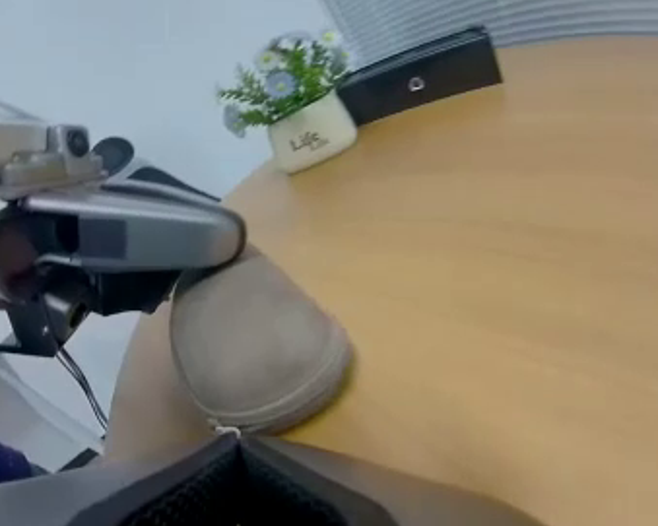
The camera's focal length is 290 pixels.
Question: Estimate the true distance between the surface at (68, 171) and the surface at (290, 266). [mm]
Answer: 174 mm.

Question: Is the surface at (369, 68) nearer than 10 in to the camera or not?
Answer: No.

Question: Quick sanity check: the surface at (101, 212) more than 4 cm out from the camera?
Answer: Yes.

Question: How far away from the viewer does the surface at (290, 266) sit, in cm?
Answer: 24.0 cm.

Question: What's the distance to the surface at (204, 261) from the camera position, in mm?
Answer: 128 mm.

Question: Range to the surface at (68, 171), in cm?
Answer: 12.2 cm.

